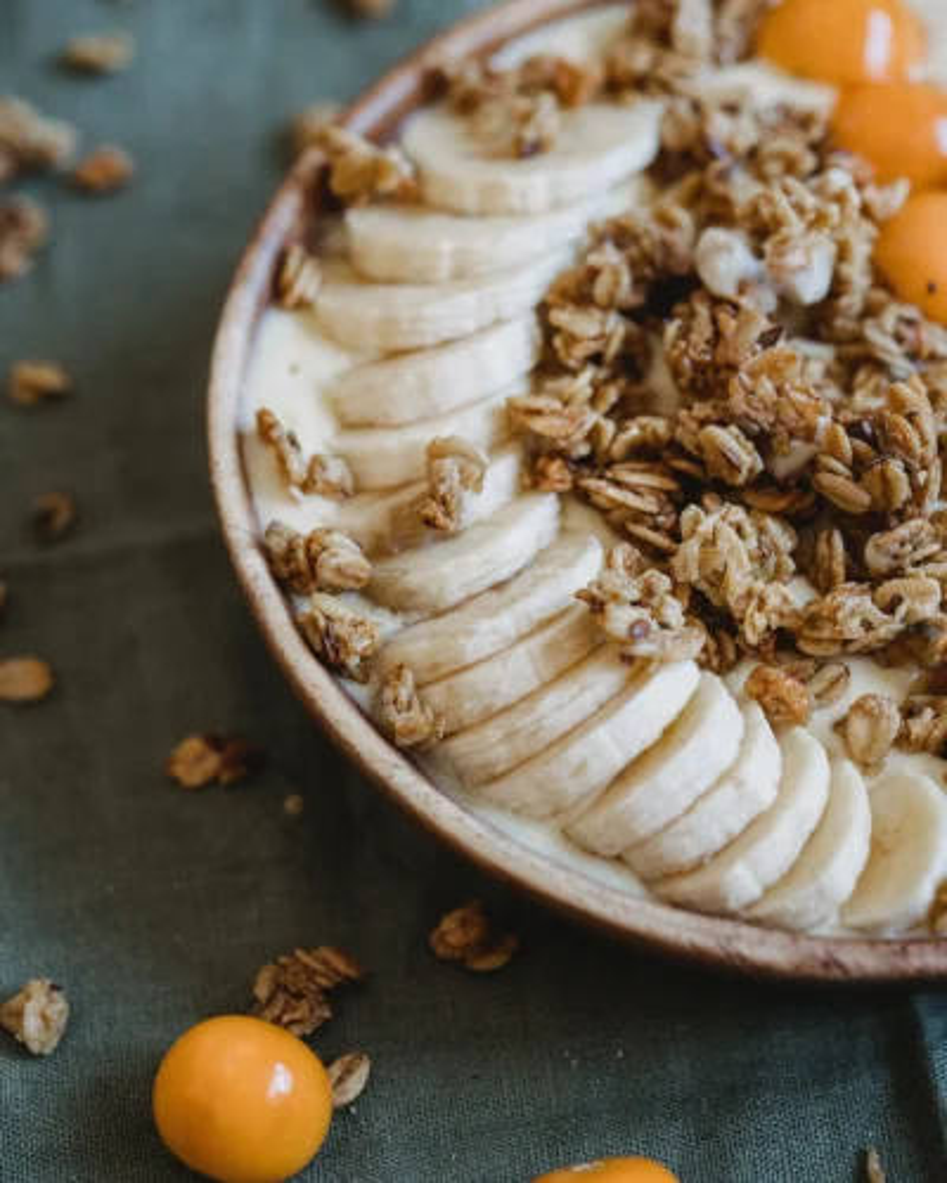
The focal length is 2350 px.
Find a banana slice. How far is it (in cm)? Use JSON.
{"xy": [465, 240], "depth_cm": 27.5}
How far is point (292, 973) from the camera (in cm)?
26.8
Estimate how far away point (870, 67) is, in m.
0.297
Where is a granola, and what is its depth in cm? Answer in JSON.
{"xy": [408, 713], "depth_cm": 25.0}
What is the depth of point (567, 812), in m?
0.250
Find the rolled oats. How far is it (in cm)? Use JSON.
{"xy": [342, 635], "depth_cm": 25.3}
